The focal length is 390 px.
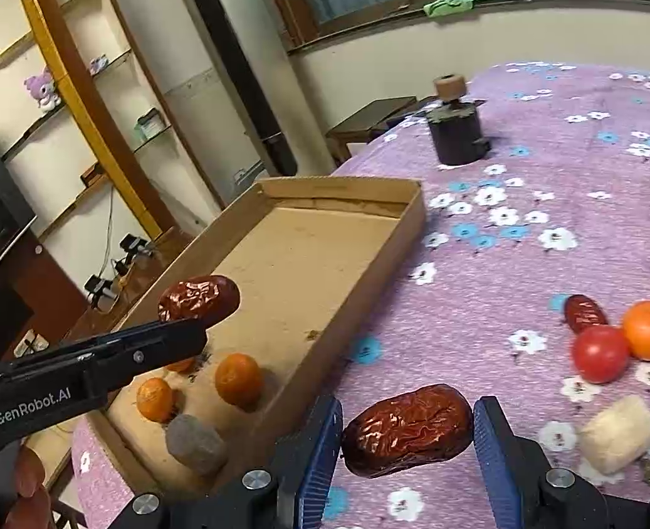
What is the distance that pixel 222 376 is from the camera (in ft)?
0.778

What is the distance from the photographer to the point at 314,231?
369 millimetres

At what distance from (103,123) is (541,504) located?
2.064m

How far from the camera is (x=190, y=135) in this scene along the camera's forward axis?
6.372ft

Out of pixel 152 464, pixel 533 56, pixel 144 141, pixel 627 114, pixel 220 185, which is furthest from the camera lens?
pixel 220 185

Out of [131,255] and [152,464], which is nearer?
[152,464]

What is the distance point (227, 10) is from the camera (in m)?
1.496

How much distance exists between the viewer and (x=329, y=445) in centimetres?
9.3

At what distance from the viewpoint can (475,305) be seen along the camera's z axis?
230mm

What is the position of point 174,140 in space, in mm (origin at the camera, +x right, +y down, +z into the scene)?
(-814, -653, 1865)

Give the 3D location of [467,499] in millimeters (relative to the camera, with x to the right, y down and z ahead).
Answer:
(62, 107, 144)

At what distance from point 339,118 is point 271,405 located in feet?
6.697

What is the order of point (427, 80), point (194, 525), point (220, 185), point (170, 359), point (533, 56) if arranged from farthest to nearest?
1. point (220, 185)
2. point (427, 80)
3. point (533, 56)
4. point (170, 359)
5. point (194, 525)

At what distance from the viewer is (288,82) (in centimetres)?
182.3

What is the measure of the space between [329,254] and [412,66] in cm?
148.0

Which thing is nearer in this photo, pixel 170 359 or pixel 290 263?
pixel 170 359

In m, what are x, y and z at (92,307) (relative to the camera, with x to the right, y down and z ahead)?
(-1.231, 0.182, 1.744)

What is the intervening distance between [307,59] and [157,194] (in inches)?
41.29

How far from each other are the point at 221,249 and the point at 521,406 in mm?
324

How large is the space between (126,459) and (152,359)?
0.137 meters

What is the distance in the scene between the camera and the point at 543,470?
6.5 cm

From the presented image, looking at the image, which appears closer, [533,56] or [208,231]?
[208,231]

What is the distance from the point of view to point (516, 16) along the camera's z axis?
1.013 m
